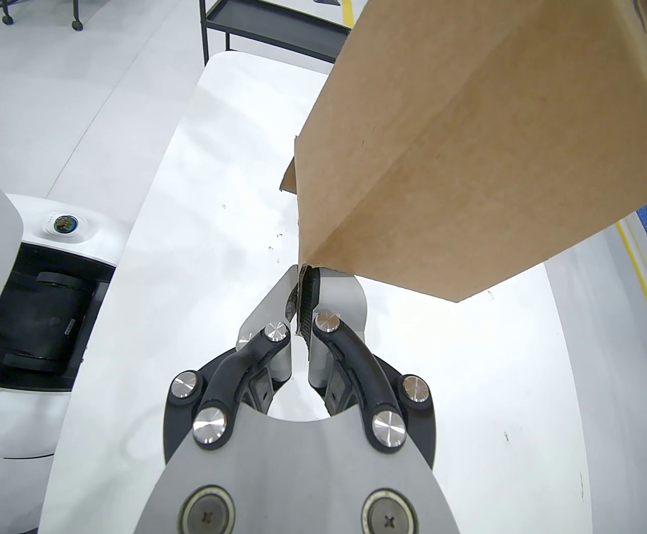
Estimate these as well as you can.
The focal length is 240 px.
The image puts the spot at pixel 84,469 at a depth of 18cm.
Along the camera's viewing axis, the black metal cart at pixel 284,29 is 99cm out.
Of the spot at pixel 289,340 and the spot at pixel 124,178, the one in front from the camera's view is the spot at pixel 289,340.
